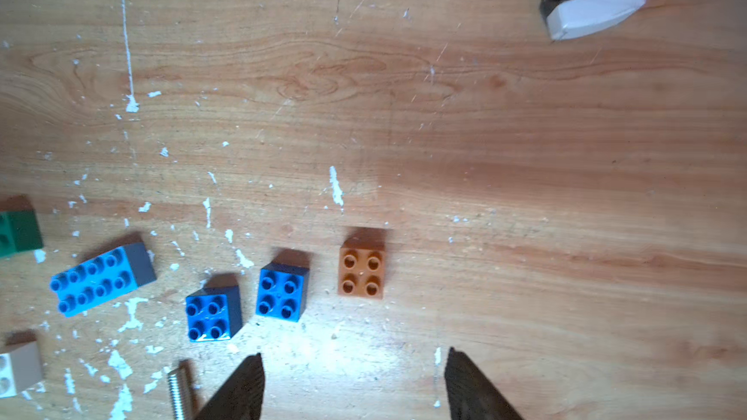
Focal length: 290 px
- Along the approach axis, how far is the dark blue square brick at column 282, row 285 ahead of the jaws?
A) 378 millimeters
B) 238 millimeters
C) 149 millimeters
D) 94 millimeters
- D
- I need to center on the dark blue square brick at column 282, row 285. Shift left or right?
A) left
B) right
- A
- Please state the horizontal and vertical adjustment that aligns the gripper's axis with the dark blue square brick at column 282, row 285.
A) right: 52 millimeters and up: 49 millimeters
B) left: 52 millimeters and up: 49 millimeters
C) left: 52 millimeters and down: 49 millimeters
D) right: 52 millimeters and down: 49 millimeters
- C
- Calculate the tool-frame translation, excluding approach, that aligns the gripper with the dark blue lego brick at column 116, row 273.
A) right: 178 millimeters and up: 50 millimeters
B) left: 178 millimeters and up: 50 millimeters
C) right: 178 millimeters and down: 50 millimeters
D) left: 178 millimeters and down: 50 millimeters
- D
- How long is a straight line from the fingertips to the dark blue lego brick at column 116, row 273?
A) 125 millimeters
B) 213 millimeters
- B
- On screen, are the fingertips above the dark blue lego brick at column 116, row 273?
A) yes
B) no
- B
